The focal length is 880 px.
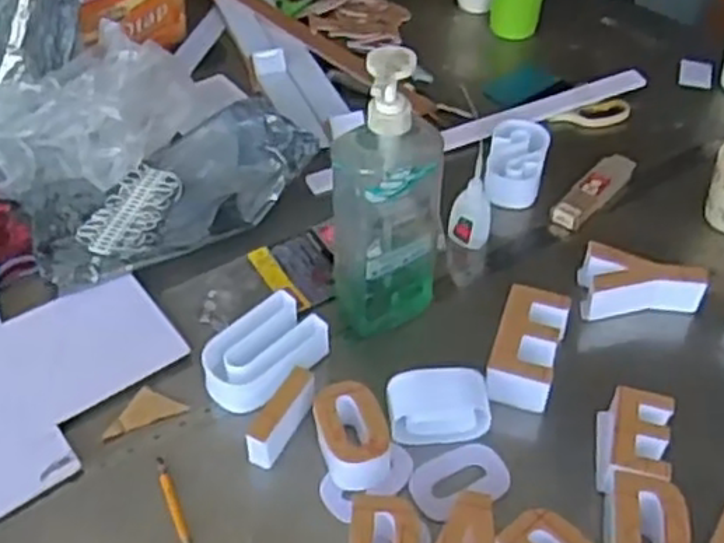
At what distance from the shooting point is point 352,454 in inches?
28.05

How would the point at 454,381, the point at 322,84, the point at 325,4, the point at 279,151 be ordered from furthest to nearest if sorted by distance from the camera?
1. the point at 325,4
2. the point at 322,84
3. the point at 279,151
4. the point at 454,381

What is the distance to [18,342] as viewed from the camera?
2.725 ft

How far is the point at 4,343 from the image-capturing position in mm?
830

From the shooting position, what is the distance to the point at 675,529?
674mm

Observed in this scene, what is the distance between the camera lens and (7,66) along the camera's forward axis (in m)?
0.965

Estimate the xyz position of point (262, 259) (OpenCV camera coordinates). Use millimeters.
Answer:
(-104, -12, 917)

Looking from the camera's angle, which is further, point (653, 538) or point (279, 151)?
point (279, 151)

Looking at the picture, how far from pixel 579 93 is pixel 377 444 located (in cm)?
59.8

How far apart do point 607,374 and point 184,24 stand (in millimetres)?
753

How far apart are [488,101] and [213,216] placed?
41.1cm

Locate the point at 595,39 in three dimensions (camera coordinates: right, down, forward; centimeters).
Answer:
(33.2, -32.9, 125.3)

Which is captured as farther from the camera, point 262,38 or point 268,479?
point 262,38

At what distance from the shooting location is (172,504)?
2.362 ft

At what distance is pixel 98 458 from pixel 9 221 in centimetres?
31.3

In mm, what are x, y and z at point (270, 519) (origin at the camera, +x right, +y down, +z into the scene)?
(-74, 202, 713)

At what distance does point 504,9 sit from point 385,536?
805mm

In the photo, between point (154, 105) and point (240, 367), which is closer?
point (240, 367)

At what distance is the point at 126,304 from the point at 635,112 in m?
0.673

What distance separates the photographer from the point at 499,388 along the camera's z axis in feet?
2.587

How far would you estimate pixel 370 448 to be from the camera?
0.718m

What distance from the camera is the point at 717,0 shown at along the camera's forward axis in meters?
1.997

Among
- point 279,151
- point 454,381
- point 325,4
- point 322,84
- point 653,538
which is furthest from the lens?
point 325,4
